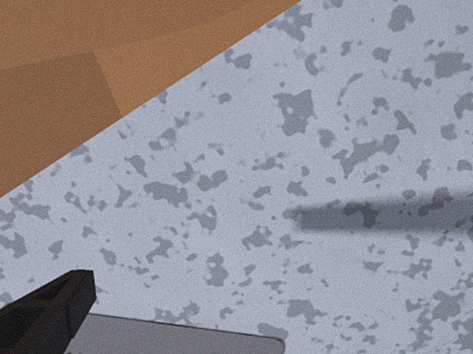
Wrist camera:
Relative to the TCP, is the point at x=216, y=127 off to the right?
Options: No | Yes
No

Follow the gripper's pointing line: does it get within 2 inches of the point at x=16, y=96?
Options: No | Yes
No

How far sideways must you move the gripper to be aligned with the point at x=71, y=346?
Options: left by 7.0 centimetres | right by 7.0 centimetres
left by 7.0 centimetres

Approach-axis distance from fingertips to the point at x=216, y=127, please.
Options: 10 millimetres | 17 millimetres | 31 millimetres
31 millimetres

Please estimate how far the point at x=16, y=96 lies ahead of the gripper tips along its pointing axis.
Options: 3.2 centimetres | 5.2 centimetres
3.2 centimetres

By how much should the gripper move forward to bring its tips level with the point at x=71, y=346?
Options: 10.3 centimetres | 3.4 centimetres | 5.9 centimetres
3.4 centimetres

